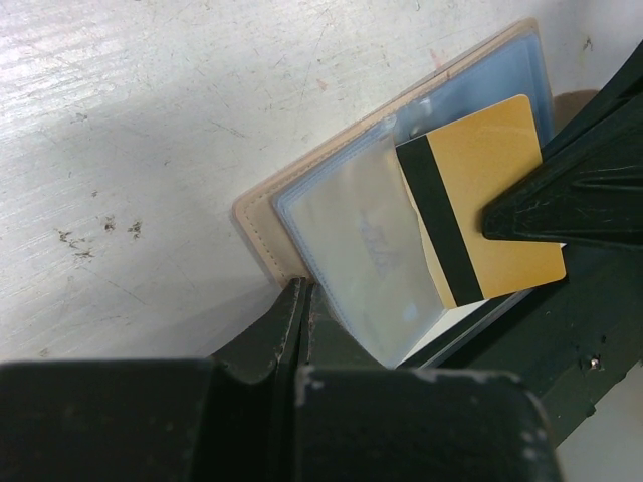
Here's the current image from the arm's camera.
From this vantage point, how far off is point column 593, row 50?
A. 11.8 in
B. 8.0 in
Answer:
B. 8.0 in
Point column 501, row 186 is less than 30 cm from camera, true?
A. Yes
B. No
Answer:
A. Yes
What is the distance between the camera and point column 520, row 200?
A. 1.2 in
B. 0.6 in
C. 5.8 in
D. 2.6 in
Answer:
C. 5.8 in
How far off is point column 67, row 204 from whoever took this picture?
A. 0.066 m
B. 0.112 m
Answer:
B. 0.112 m
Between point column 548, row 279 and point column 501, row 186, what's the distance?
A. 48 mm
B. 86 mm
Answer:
A. 48 mm
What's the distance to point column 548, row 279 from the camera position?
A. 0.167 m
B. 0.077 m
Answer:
A. 0.167 m
